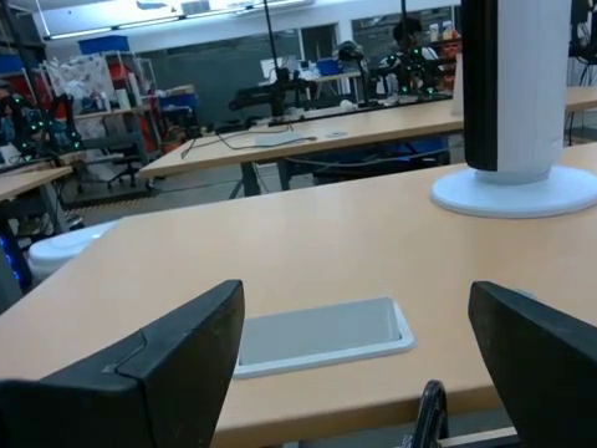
Question: Guess how far pixel x=70, y=152 is from the lens. Reply in plain English.
Answer: From the lens, pixel x=70, y=152 is about 280.2 cm away.

Question: How far away from the viewer does pixel x=15, y=111 sit? Reply in plain English.
Answer: The estimated depth of pixel x=15, y=111 from the camera is 250.2 cm.

Question: Which of pixel x=107, y=368 and pixel x=297, y=397 is at the front, depth-wise? Reply in plain English.
Answer: Of pixel x=107, y=368 and pixel x=297, y=397, the lower depth value goes to pixel x=107, y=368.

Question: At what distance from the camera does pixel x=284, y=107 appear? Reply in plain English.
Answer: Relative to the camera, pixel x=284, y=107 sits at a depth of 246.2 cm.

Question: What distance is pixel x=183, y=413 from the camera at? Reply in plain English.
Answer: From the viewpoint of this photo, pixel x=183, y=413 is 7.1 cm away.

